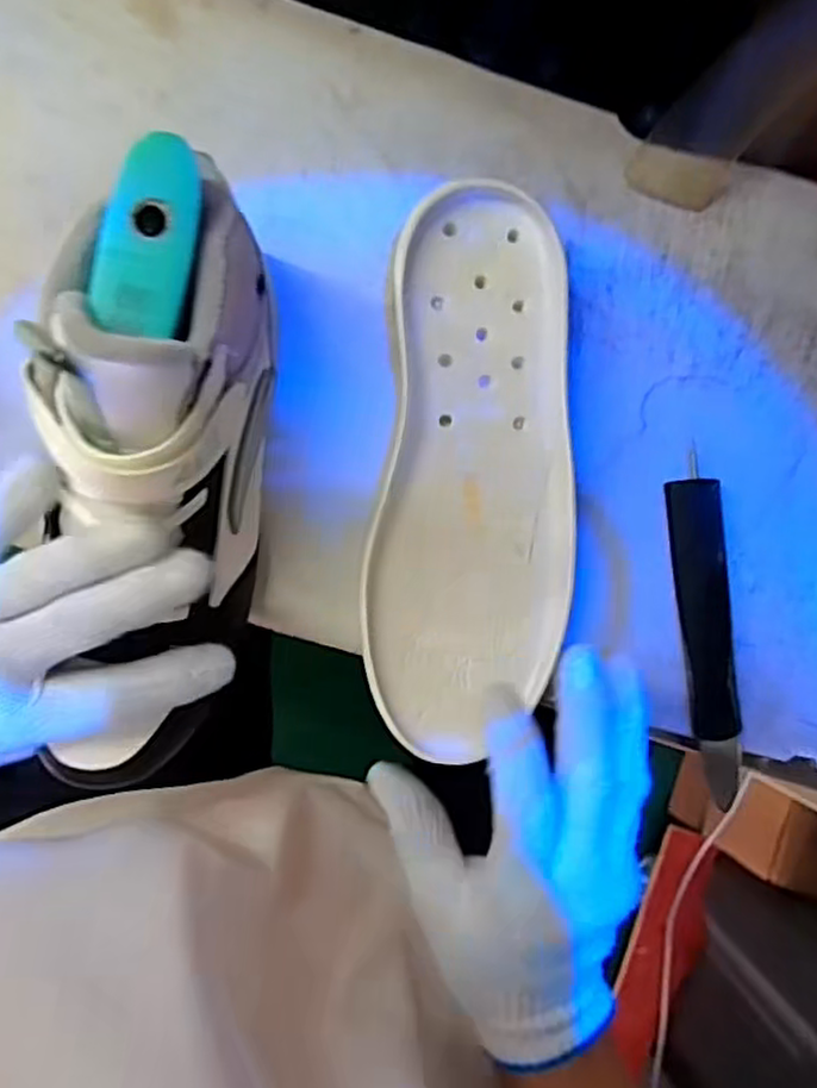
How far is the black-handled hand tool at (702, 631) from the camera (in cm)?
41.7
